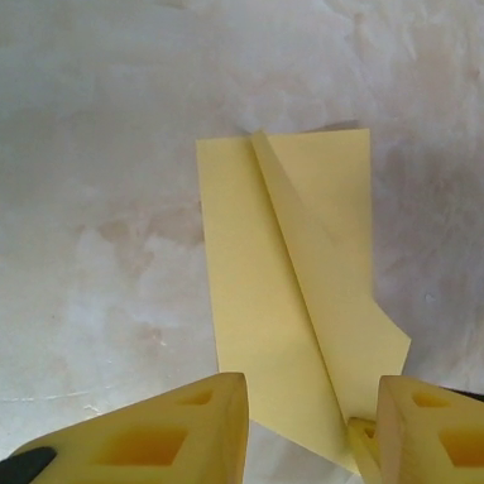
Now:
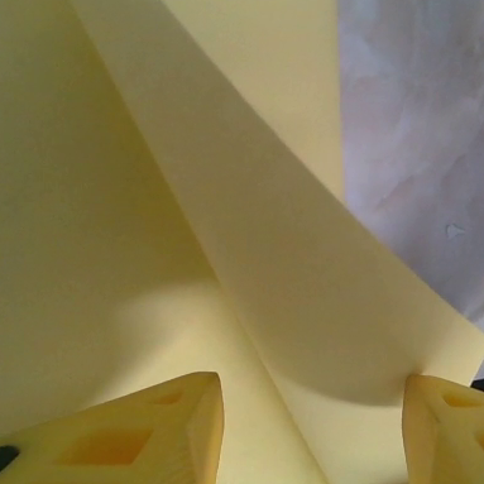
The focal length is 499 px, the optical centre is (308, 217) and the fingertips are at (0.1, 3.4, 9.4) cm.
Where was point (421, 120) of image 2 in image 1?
[408, 225]
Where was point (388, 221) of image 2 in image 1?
[389, 283]
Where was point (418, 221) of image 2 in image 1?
[407, 287]
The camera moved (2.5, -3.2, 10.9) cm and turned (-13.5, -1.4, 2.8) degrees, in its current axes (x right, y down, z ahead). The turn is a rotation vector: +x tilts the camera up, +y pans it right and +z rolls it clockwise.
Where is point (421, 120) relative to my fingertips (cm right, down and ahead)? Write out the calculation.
In image 1: (408, 225)
Lens distortion: small
Without the rotation = (408, 225) rotated by (13.5, 1.4, -2.8) degrees = (421, 100)
Disparity in y = 100 − 120 = -20 px
Pixels from centre = 100 − 217 = -117 px
Depth = (focal length × move down − pixels from centre × move ahead) / disparity = (499 × (-3.2) − (-117) × 10.9) / (-20) = (-1596.8 − (-1275.3)) / (-20) = -321.5 / (-20) = 16.1 cm
Right of the camera = (x − centre x) × depth / focal length = (421 − 308) × 16.1 / 499 = 3.6 cm
Down from the camera = (y − centre y) × depth / focal length = (120 − 217) × 16.1 / 499 = -3.1 cm
Offset = (right, down, depth) − fingertips = (3.6, -3.1, 16.1) − (0.1, 3.4, 9.4) = (3.5, -6.5, 6.7) cm
Is that point where the fingertips would close? no
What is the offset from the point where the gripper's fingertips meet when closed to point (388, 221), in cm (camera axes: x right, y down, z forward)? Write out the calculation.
In image 1: (389, 283)
Lens distortion: small
Without the rotation = (389, 283) rotated by (13.5, 1.4, -2.8) degrees = (402, 161)
Disparity in y = 161 − 221 = -60 px
Pixels from centre = 161 − 217 = -56 px
Depth = (focal length × move down − pixels from centre × move ahead) / disparity = (499 × (-3.2) − (-56) × 10.9) / (-60) = (-1596.8 − (-610.4)) / (-60) = -986.4 / (-60) = 16.4 cm
Right of the camera = (x − centre x) × depth / focal length = (388 − 308) × 16.4 / 499 = 2.6 cm
Down from the camera = (y − centre y) × depth / focal length = (221 − 217) × 16.4 / 499 = 0.1 cm
Offset = (right, down, depth) − fingertips = (2.6, 0.1, 16.4) − (0.1, 3.4, 9.4) = (2.5, -3.3, 7.0) cm
Is that point where the fingertips would close? no
